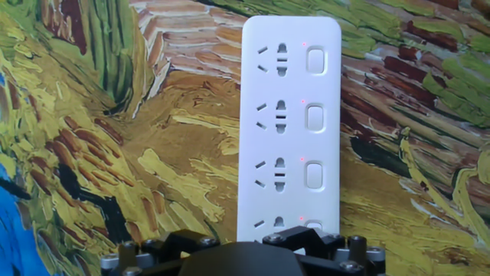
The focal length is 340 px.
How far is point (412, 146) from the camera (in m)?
0.279
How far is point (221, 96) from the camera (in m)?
0.280
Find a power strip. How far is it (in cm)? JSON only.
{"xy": [292, 44], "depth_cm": 25.5}
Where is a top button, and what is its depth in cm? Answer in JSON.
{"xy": [315, 66], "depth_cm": 25.5}
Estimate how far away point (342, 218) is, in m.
0.276
